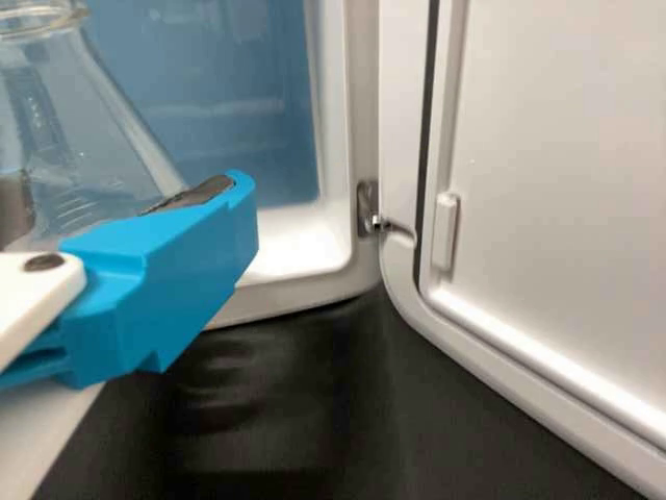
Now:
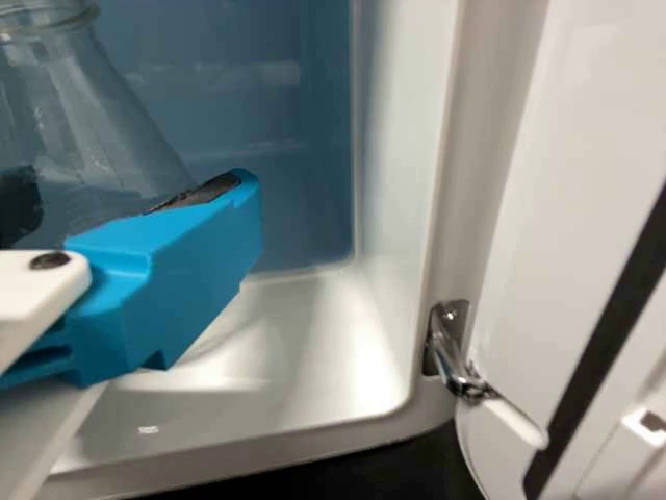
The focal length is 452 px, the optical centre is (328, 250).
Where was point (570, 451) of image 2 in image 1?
[424, 235]
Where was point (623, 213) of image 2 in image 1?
[416, 84]
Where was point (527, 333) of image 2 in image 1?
[397, 173]
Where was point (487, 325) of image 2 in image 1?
[382, 181]
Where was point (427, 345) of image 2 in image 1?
[358, 216]
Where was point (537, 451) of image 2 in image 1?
[414, 250]
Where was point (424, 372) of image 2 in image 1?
[358, 235]
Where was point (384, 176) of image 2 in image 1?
[327, 118]
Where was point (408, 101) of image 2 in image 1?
[331, 61]
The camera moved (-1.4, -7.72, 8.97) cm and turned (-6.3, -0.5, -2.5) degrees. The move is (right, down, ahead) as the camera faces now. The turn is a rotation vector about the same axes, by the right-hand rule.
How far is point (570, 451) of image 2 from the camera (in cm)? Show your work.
Same point in image 1: (424, 235)
Lens distortion: small
Corrected for the turn = (424, 235) rotated by (6.3, 0.5, 2.5) degrees = (431, 189)
Shift in y = 189 - 451 = -262 px
Pixels from centre = 189 - 250 = -61 px
Depth = (focal length * move down - pixels from centre * move ahead) / shift = (452 * (-7.72) - (-61) * 8.97) / (-262) = (-3489.44 - (-547.17)) / (-262) = -2942.27 / (-262) = 11.2 cm
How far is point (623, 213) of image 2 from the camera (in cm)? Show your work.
Same point in image 1: (416, 84)
Lens distortion: small
Corrected for the turn = (416, 84) rotated by (6.3, 0.5, 2.5) degrees = (433, 29)
Shift in x = 433 - 623 = -190 px
Pixels from centre = 433 - 328 = 105 px
Depth = (focal length * move right - pixels from centre * move ahead) / shift = (452 * (-1.4) - 105 * 8.97) / (-190) = (-632.8 - 941.85) / (-190) = -1574.65 / (-190) = 8.3 cm
